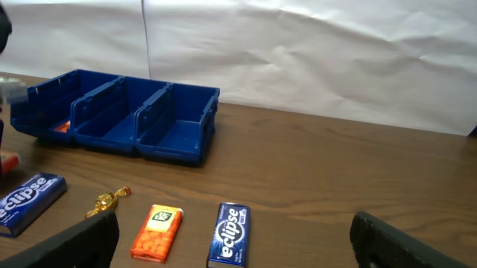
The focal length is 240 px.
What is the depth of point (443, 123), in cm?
58.7
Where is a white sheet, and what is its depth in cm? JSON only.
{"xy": [368, 60], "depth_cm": 53.4}
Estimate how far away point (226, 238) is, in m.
0.25
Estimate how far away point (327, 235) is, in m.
0.30
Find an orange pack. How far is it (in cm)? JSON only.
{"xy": [154, 238], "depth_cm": 26.0}
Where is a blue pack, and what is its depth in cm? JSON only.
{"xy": [227, 252], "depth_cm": 24.1}
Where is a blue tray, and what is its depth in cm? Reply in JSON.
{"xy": [138, 118], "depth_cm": 36.0}
